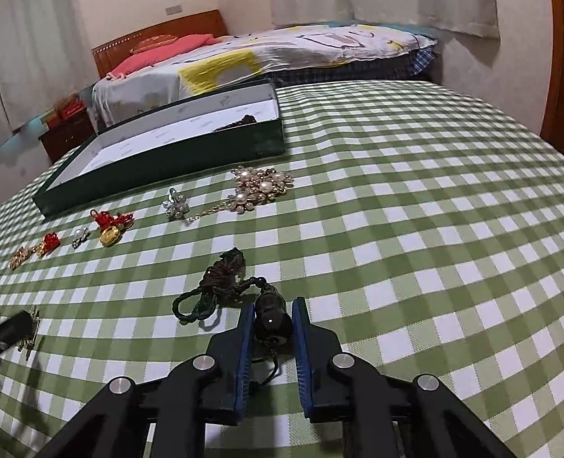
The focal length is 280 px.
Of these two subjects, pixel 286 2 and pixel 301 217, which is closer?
pixel 301 217

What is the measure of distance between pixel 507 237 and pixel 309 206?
0.474ft

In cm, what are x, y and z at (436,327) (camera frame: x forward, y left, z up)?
(11.2, -7.5, -4.6)

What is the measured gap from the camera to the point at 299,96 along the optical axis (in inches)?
17.04

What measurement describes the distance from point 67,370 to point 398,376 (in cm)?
18.4

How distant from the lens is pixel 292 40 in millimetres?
808

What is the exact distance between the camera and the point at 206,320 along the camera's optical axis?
0.448ft

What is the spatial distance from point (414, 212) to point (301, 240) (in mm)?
81

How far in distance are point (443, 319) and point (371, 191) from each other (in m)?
0.109

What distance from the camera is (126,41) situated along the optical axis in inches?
70.83

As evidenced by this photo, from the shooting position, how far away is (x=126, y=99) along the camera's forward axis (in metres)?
0.948

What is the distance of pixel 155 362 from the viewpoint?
120 millimetres

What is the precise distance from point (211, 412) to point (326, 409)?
0.096 ft

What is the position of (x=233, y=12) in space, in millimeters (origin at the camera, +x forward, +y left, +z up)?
(2139, 461, 2186)

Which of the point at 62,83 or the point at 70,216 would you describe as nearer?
the point at 70,216

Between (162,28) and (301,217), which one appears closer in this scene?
(301,217)

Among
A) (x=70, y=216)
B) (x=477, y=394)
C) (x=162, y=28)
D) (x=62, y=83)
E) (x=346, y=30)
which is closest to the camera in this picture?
(x=477, y=394)

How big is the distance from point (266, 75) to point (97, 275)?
26.55 inches

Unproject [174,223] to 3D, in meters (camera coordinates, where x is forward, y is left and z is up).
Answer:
(0.205, 0.084, 0.005)

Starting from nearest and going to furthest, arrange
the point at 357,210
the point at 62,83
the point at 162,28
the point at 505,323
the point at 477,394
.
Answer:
the point at 477,394 → the point at 505,323 → the point at 357,210 → the point at 62,83 → the point at 162,28

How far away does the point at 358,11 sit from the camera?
1332mm

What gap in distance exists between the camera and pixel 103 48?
1.692 m

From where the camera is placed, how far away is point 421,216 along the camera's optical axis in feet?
0.557
